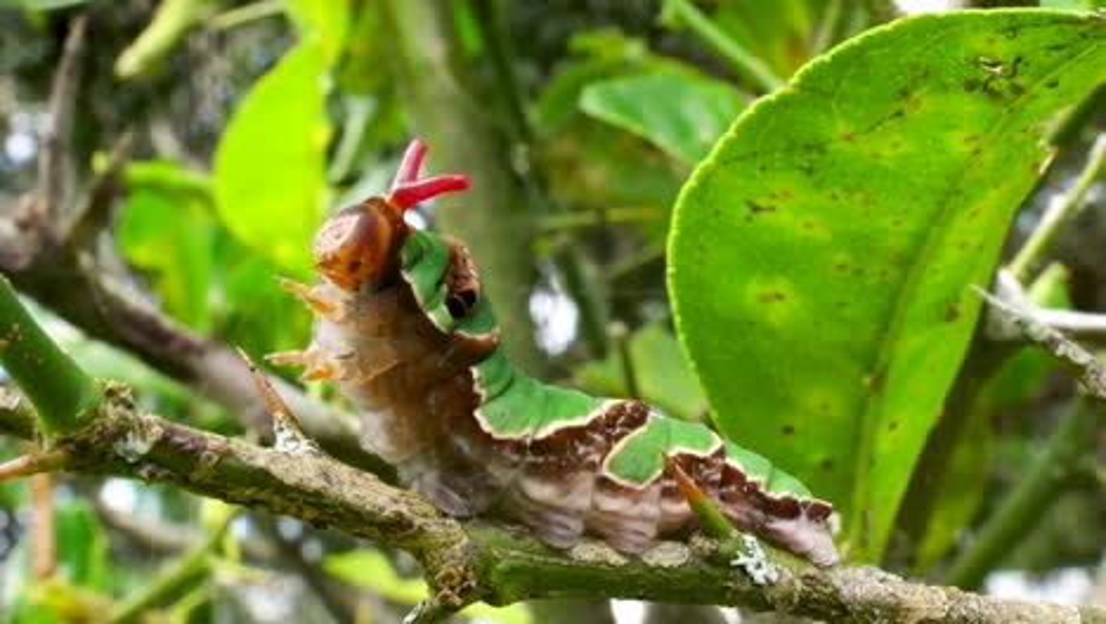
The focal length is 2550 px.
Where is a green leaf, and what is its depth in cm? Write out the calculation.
Location: (277, 159)
Endpoints: (263, 254), (296, 46)
Size in the image = √((296 − 263)² + (254 − 46)²) = 211 px
True size ≈ 3.5 cm
Depth = focal length × true size / size in the image = 2550 × 3.5 / 211 = 42.3 cm
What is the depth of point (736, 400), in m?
0.324
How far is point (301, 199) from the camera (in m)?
0.425
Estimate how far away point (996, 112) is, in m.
0.293
